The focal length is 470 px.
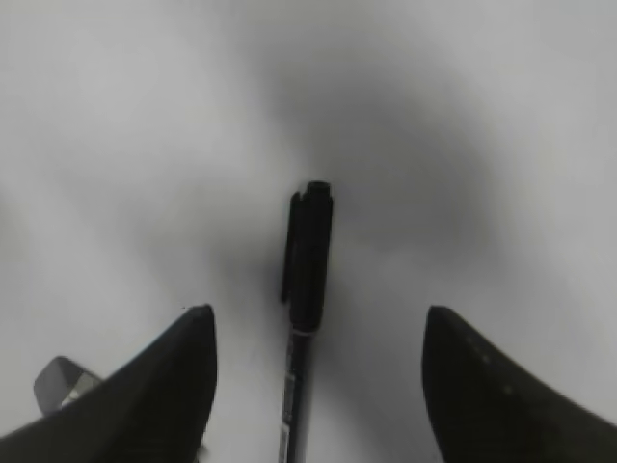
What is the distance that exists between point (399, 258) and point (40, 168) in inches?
4.67

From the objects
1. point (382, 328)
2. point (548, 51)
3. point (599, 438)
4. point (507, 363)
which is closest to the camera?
point (599, 438)

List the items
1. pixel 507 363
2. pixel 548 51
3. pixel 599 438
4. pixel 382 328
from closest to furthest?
pixel 599 438 < pixel 507 363 < pixel 548 51 < pixel 382 328

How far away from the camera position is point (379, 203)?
0.156 metres

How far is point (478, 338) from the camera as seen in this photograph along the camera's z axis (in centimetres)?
10.0

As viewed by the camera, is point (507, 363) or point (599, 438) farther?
point (507, 363)

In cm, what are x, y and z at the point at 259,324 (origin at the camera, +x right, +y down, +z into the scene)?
(-1.7, 3.9, 16.7)

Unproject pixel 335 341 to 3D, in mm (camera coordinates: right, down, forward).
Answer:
(10, 46, 170)

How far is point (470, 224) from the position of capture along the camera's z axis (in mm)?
160

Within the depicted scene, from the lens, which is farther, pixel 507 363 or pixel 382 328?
pixel 382 328

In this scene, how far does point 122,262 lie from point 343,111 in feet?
0.288

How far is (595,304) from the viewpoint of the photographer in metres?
0.171

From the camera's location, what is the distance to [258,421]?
17.9cm

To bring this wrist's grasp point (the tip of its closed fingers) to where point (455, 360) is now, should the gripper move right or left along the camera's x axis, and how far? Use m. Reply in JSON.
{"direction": "right", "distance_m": 0.027}

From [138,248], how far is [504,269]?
0.408 feet

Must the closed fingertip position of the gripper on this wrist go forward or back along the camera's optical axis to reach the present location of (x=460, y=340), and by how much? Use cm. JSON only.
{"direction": "back", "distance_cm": 2.2}

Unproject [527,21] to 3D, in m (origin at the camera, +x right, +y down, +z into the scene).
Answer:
(0.065, -0.057, 0.142)

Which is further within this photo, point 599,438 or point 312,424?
point 312,424

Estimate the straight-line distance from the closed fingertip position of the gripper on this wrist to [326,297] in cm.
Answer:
4.5

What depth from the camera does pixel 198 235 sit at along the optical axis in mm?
157

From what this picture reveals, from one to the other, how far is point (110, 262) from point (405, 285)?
10.0 centimetres

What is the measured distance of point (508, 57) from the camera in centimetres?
14.5

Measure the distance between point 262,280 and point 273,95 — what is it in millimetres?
62

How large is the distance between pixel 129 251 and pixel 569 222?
0.483 ft

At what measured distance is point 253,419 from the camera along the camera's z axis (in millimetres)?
179

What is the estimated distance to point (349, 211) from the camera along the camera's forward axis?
157mm

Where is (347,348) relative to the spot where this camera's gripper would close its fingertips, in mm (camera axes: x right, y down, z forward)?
(12, 17, 51)
